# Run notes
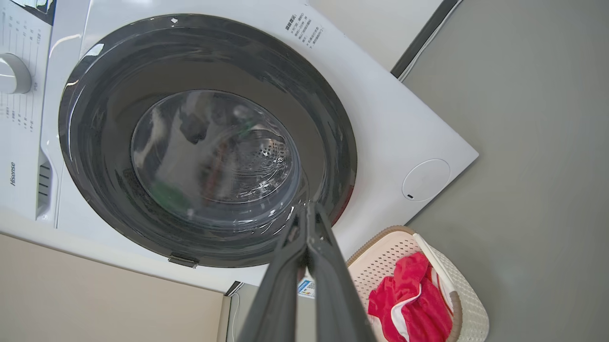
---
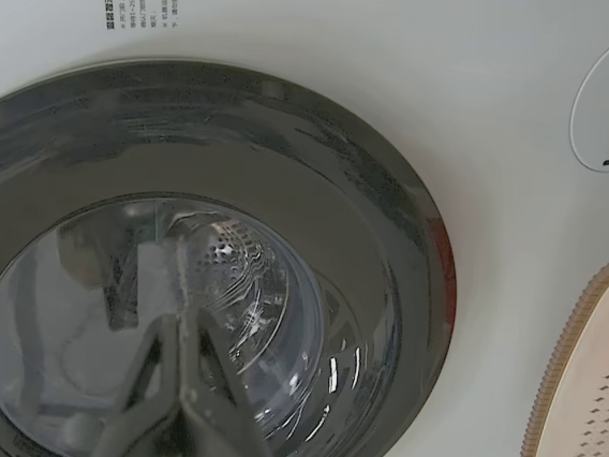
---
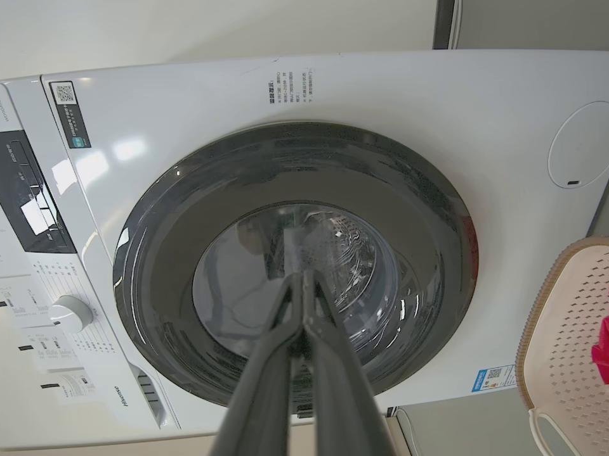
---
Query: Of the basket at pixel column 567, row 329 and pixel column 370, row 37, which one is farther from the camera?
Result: pixel column 370, row 37
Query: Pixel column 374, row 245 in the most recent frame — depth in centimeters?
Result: 46.5
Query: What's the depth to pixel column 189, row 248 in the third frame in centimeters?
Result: 39.4
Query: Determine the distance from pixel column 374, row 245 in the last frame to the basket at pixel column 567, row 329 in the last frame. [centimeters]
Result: 31.0
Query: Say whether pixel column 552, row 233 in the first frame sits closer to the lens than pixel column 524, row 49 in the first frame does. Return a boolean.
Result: true
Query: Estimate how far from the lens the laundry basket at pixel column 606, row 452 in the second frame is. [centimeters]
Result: 53.5
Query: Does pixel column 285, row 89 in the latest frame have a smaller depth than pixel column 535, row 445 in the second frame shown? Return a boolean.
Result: true
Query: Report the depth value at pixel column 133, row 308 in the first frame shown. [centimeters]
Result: 136.8
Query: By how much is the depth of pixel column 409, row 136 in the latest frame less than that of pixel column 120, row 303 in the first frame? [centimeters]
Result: 95.1
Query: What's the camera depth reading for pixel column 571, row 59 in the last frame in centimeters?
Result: 39.3
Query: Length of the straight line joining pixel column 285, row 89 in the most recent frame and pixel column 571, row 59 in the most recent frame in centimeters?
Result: 36.2
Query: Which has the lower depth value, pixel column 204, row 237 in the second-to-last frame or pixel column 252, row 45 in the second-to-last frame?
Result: pixel column 252, row 45 in the second-to-last frame
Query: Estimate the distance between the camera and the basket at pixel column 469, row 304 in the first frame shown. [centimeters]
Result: 32.8
